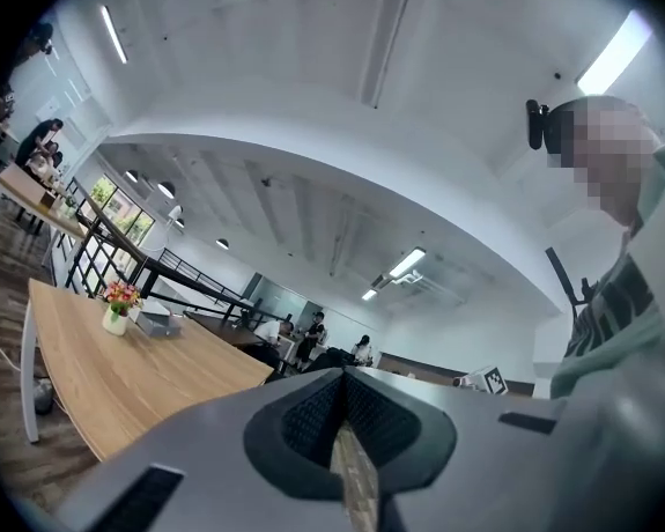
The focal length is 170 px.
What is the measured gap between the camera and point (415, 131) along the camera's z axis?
1.475 metres

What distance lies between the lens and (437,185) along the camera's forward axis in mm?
1171

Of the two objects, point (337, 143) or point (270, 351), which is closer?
point (337, 143)

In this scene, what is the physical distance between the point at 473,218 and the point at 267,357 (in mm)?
2928

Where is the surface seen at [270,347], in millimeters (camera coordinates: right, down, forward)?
(-949, 1215, 2390)

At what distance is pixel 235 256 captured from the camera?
21.235 ft

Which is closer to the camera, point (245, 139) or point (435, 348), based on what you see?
point (245, 139)

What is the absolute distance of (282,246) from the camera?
668.3 centimetres

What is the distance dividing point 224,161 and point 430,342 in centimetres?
672.9

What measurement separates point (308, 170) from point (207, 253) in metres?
7.062

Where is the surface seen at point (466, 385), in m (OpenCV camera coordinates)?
(0.271, 0.239, 0.251)

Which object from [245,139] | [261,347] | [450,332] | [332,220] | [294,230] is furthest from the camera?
[294,230]

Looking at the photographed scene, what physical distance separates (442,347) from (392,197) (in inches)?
131.89

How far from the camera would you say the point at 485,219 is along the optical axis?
1.106 m

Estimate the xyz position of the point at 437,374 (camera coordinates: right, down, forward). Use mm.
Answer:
(2061, 2102, 2723)

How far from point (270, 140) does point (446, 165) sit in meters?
1.533

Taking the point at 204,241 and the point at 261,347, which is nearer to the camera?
the point at 261,347

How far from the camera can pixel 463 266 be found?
2.632 m

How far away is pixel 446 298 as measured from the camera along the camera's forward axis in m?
3.283

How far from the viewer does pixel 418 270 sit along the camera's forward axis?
3301mm

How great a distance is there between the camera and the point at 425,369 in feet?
10.291

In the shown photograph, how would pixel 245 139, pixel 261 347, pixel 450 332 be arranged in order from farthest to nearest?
pixel 450 332, pixel 261 347, pixel 245 139

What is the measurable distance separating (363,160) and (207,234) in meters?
7.812
